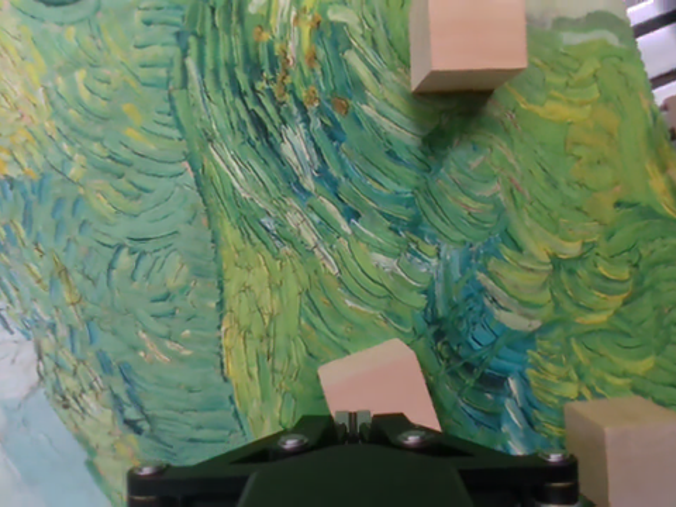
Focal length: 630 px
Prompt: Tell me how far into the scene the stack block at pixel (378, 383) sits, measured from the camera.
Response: 38.4 centimeters

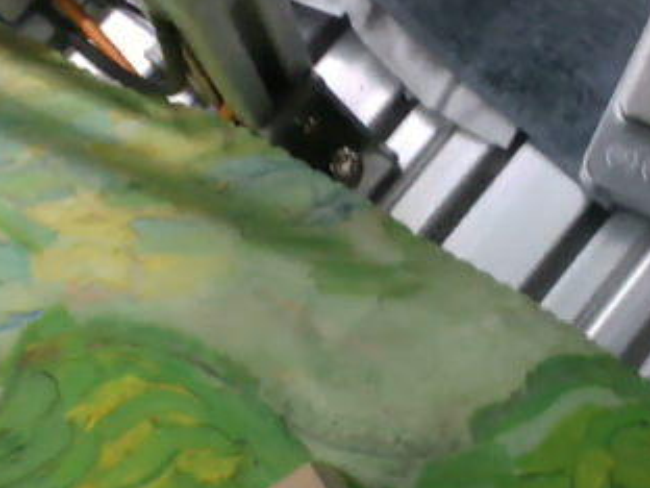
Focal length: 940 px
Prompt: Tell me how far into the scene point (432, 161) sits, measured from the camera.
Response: 33.7 centimeters

